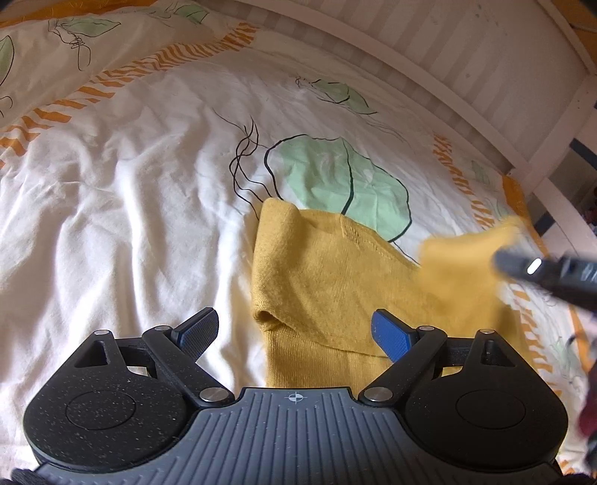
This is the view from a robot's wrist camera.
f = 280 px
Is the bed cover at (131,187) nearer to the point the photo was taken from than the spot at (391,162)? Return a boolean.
True
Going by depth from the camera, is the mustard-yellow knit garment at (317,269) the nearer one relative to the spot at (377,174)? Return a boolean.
True
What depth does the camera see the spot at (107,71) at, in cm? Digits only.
32.7
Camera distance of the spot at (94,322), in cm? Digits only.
12.9
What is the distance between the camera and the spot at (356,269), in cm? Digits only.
25.9
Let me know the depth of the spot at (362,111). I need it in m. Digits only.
0.684
